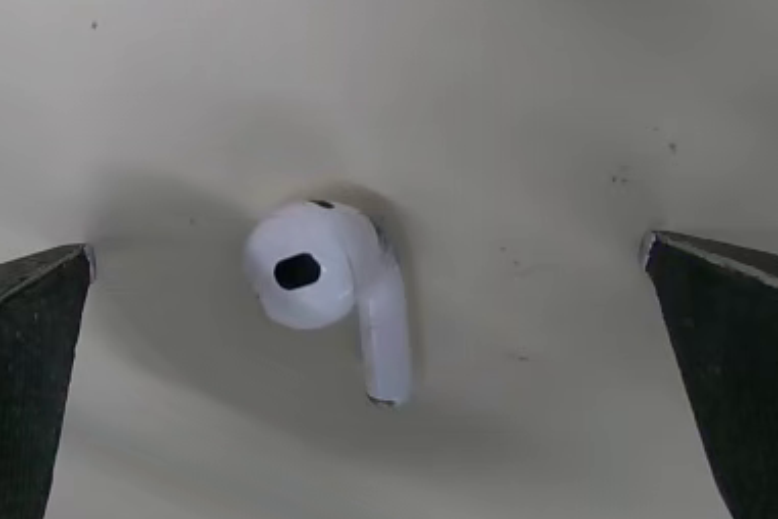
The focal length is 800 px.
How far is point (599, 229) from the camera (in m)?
0.099
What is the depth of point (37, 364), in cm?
8.4
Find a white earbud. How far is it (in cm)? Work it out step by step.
Pixel: (317, 258)
Opposite edges: (261, 221), (409, 340)
Span in the image = sqrt((409 - 261)^2 + (340 - 221)^2) = 190 px
Real span ≈ 2.5 cm
Depth = focal length * real span / span in the image = 800 * 2.5 / 190 = 10.5 cm
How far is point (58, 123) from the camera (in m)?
0.100
